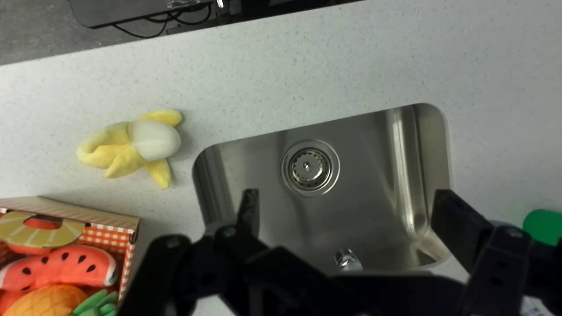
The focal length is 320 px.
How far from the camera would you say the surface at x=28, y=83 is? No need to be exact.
Depth: 42 centimeters.
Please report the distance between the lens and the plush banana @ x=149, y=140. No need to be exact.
About 39 centimeters.
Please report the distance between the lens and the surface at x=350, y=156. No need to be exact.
Estimated at 64 centimeters.
